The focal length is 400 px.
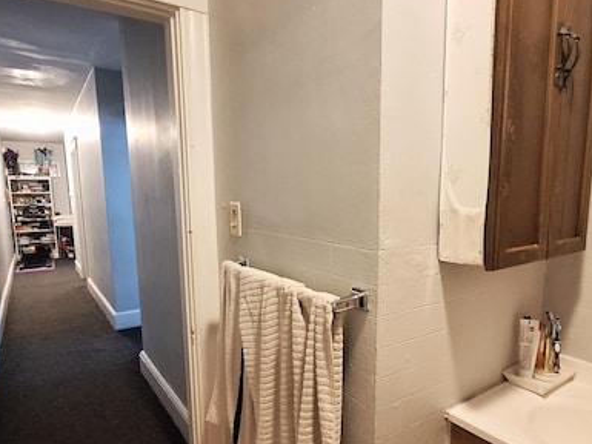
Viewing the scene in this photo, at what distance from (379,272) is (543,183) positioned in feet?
1.54

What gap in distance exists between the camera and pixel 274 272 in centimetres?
120

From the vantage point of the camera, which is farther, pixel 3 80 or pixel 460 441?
pixel 3 80

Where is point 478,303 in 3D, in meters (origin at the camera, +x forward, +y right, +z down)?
(1.08, 0.51, 0.23)

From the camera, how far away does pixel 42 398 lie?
100 inches

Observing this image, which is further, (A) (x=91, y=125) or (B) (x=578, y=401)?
(A) (x=91, y=125)

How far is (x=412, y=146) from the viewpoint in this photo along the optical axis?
0.89 metres

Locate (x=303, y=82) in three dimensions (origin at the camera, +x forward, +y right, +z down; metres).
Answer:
(1.04, 0.02, -0.35)

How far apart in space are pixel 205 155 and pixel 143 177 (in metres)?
1.24

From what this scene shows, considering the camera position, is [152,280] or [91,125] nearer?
[152,280]

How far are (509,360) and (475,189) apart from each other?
0.67m

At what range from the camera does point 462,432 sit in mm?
1023

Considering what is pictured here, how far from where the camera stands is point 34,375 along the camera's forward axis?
113 inches

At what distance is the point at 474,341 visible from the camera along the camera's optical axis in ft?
3.57

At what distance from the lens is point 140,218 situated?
2.75 meters

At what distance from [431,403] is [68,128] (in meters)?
6.59

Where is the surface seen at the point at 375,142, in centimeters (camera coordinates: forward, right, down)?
(84, 17, -16)

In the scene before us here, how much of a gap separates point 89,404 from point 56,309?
2.51 m

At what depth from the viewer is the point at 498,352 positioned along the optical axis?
1172mm

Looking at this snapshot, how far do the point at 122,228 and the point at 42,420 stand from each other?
1853 mm

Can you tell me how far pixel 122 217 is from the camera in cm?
378

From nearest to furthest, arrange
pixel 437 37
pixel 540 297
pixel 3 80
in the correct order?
1. pixel 437 37
2. pixel 540 297
3. pixel 3 80

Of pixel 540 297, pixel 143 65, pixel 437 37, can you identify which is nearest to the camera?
pixel 437 37
